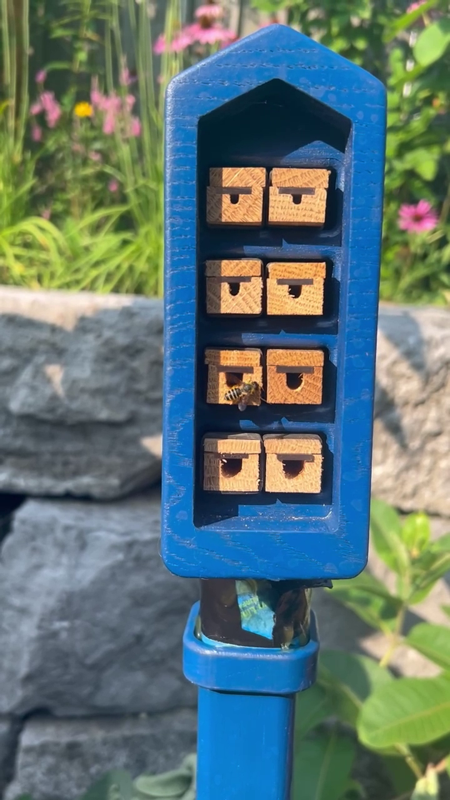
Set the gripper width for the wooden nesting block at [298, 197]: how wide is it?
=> about 1.0in
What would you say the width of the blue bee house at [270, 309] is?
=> about 3.2in
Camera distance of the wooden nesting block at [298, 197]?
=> about 16.9in
